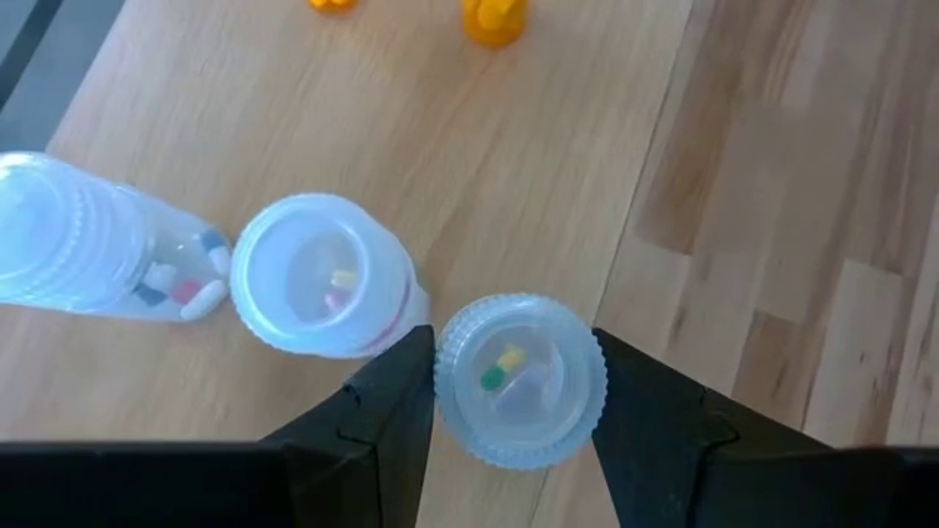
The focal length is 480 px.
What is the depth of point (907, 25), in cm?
31.8
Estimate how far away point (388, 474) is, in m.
0.062
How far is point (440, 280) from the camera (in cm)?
15.1
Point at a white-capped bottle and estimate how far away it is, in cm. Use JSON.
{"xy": [109, 254], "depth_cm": 10.6}
